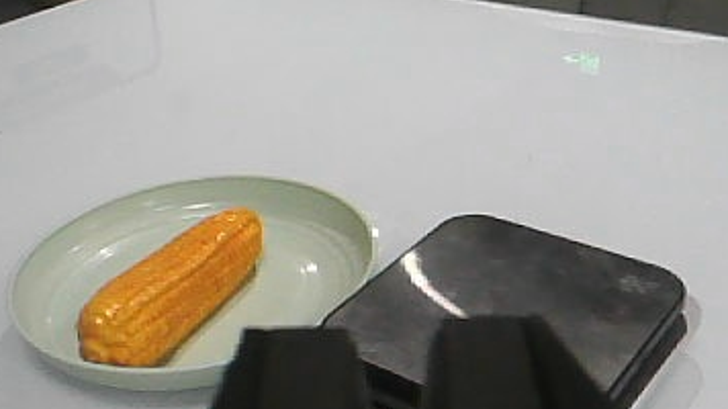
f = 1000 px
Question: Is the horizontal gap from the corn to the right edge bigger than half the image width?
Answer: Yes.

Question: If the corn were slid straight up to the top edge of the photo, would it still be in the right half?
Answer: No.

